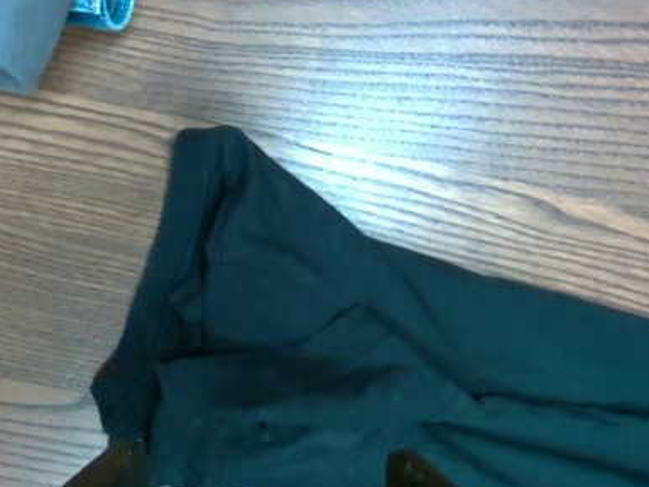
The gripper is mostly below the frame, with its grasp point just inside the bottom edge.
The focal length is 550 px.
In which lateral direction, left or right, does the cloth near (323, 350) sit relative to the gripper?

Right.

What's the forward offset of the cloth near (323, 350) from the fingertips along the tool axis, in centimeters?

Around 18.6 cm.

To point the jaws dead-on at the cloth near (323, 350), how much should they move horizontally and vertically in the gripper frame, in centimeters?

Right: 3.0 cm, down: 10.1 cm.

